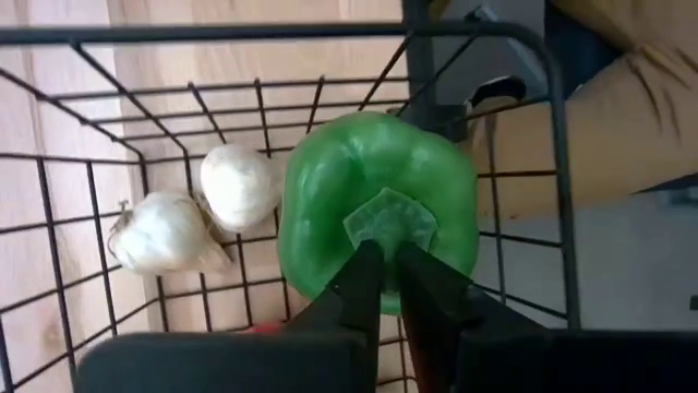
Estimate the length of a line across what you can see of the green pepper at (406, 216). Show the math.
Real size ≈ 6.6 cm
Edge pixels: (282, 199), (477, 226)
Size in the image = √((477 - 282)² + (226 - 199)²) = 197 px
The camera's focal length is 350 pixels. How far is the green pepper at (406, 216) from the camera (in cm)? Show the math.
Depth = focal length · real size / size in the image = 350 · 6.6 / 197 = 11.7 cm
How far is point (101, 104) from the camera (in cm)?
21.2
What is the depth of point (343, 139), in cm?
11.6
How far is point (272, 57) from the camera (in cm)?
23.2
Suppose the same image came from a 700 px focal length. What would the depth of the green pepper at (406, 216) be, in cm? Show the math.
Depth = focal length · real size / size in the image = 700 · 6.6 / 197 = 23.5 cm
